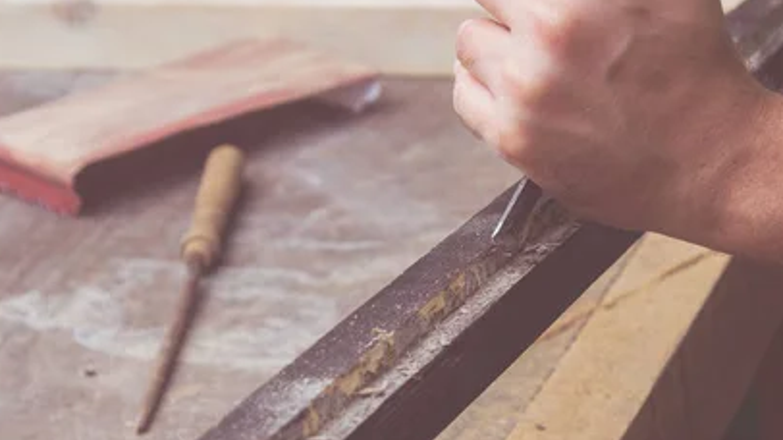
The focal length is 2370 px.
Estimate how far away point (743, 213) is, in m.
1.07
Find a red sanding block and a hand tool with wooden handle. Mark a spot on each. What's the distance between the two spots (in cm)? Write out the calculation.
Red sanding block: at (153, 112), depth ≈ 146.0 cm
Hand tool with wooden handle: at (195, 261), depth ≈ 132.9 cm
Offset across the image ≈ 9.9 cm
Depth offset = 146.0 - 132.9 = 13.1 cm
Distance = sqrt(offset across the image^2 + depth offset^2) = sqrt(9.9^2 + 13.1^2) = 16.4 cm
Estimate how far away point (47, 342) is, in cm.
129.4
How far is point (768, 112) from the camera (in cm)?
107.9
